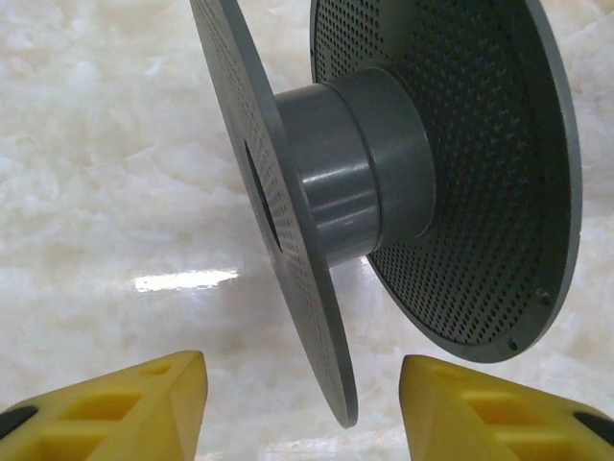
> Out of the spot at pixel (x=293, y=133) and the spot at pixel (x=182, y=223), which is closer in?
the spot at pixel (x=293, y=133)
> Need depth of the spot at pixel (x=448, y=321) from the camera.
15.3 cm
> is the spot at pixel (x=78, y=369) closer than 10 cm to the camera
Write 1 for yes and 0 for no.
0
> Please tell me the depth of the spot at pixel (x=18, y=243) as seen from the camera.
25.2 cm
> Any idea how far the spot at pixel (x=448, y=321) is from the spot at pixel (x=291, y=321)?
13.7 cm
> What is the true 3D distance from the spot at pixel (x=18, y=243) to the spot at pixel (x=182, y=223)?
10.9 cm
